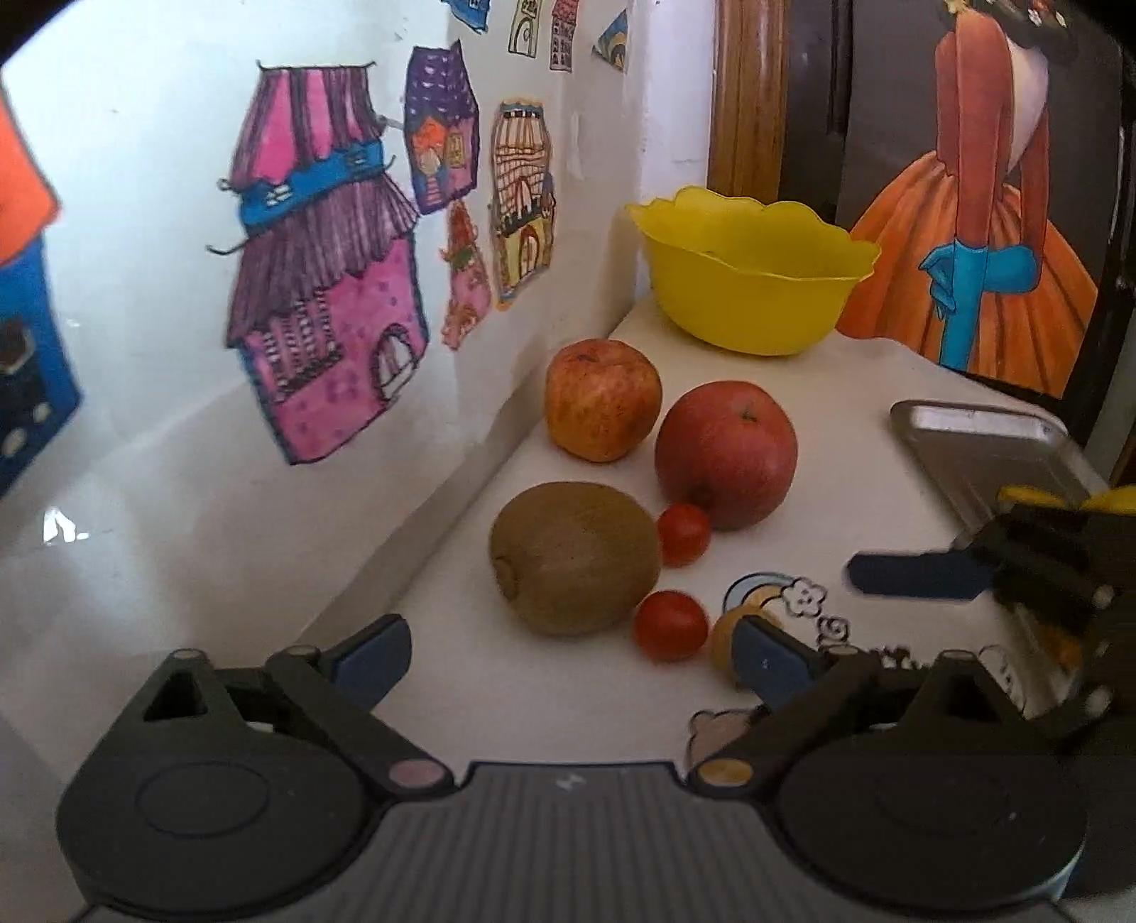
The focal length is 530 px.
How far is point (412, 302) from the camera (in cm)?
16.4
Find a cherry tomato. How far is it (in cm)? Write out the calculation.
Pixel: (672, 626)
Opposite edges: (633, 626), (708, 626)
Size in pixels = 708 - 633 = 75 px
True size ≈ 2.6 cm
Distance = focal length × true size / size in pixels = 530 × 2.6 / 75 = 18.4 cm
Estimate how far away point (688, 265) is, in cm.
35.7
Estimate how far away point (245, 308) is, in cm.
10.2
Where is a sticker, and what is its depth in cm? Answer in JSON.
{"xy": [444, 120], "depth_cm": 14.9}
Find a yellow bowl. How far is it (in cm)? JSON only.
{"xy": [751, 277], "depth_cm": 33.1}
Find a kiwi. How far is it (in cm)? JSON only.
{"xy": [574, 549], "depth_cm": 17.1}
